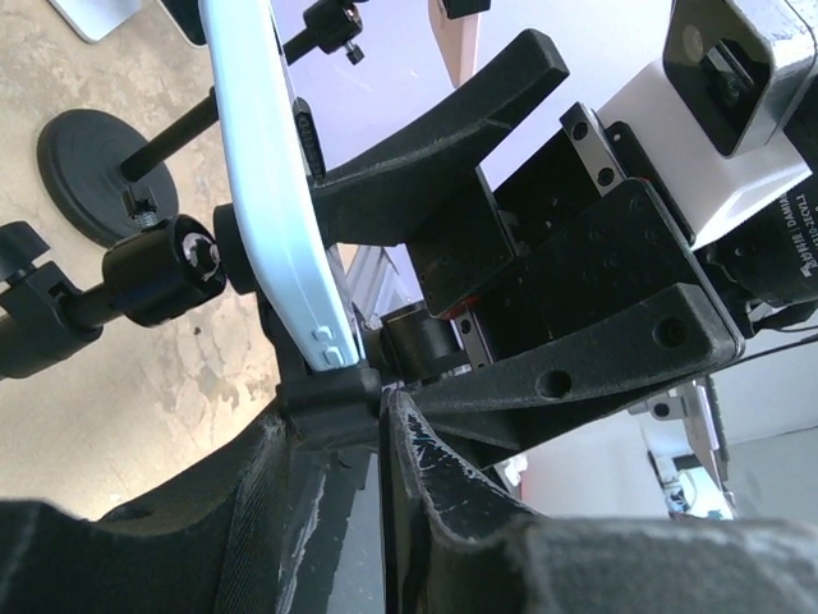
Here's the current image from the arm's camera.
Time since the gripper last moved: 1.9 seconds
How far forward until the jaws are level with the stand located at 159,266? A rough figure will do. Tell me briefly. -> Roughly 1 inch.
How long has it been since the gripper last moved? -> It has been 1.9 seconds since the gripper last moved.
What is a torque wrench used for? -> It is used to tighten a bolt or nut to a specific torque.
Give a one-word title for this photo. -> Robotics
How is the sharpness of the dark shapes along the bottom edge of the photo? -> They look soft and blurry because they are out of focus.
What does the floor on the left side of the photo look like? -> Beige and mottled, with worn patches
